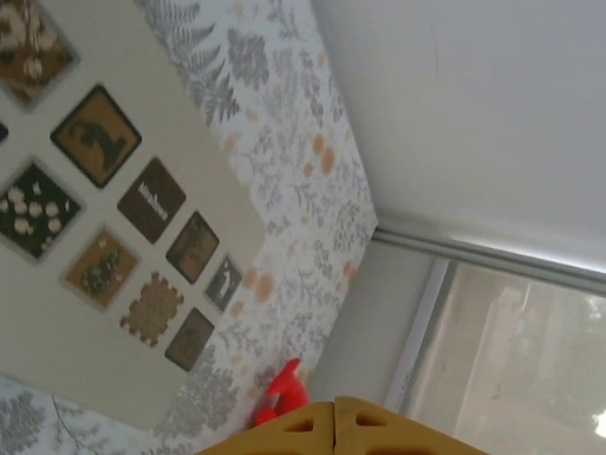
The picture puts point x=19, y=454 at a depth of 33cm.
Seen from the camera, point x=591, y=234 lies at a depth of 73cm.
Comparing point x=449, y=408 and point x=66, y=452, the more distant object is point x=449, y=408.
